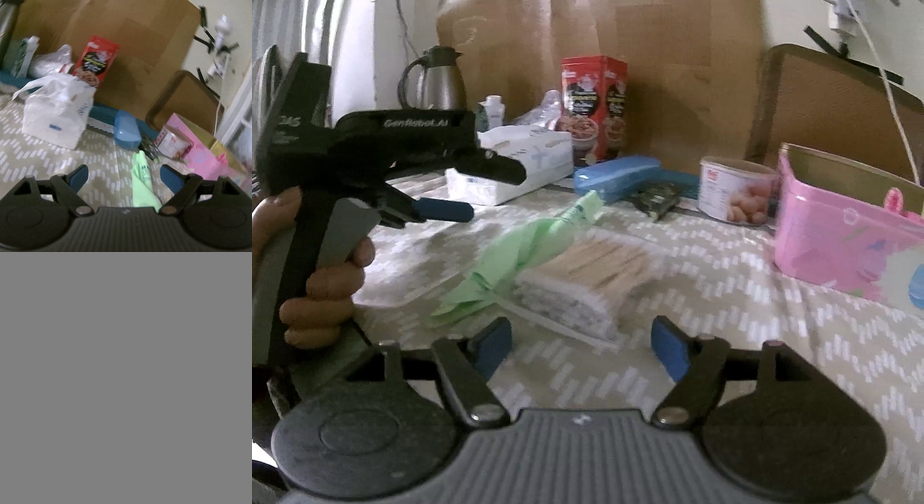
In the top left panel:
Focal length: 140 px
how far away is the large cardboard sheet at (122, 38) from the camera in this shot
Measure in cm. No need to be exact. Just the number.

42

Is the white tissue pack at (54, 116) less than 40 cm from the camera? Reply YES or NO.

YES

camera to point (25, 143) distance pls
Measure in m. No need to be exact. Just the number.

0.15

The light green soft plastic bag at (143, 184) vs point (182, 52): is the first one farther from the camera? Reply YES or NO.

NO

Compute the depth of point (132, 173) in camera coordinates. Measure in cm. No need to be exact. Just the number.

21

